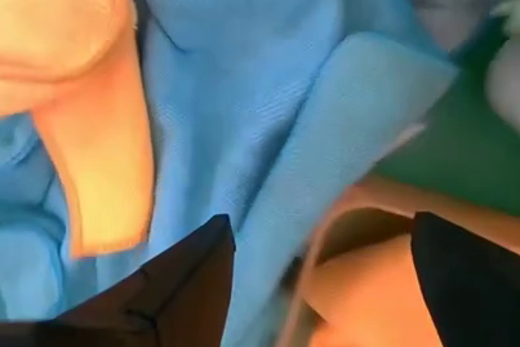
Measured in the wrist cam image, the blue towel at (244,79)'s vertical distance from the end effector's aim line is 1 inch up.
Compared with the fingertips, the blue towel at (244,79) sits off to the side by 1 inch to the left.
